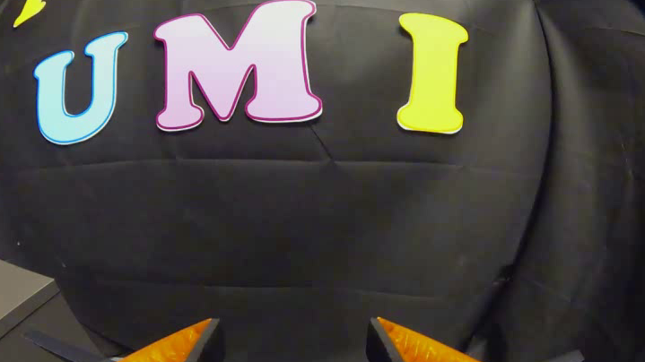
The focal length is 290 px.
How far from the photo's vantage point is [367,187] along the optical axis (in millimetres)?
613

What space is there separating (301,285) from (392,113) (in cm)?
49.0

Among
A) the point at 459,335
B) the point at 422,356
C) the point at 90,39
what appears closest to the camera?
the point at 422,356

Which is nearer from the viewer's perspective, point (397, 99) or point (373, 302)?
point (397, 99)

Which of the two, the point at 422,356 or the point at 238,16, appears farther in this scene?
the point at 238,16

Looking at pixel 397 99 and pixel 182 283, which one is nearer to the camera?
pixel 397 99

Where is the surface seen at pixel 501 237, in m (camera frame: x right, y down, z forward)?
(0.477, 0.154, 0.658)

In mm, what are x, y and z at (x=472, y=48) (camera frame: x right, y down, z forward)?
(356, -368, 562)

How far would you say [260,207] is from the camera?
0.61m

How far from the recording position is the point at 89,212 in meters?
0.59

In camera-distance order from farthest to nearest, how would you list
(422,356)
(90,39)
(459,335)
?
(459,335)
(90,39)
(422,356)

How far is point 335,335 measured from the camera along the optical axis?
0.69 meters

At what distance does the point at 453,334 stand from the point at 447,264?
12.57 inches

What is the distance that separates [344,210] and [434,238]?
233 mm

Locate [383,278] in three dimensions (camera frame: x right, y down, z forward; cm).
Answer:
(15.0, 26.3, 65.8)

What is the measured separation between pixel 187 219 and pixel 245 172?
0.616 feet

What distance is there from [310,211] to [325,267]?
0.515ft

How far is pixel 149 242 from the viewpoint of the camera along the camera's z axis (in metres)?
0.62

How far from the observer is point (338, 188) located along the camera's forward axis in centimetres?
61.1

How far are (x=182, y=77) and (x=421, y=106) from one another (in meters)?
0.51

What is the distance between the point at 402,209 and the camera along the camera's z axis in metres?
0.63

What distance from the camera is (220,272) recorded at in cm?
64.1

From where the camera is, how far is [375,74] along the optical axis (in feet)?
1.86
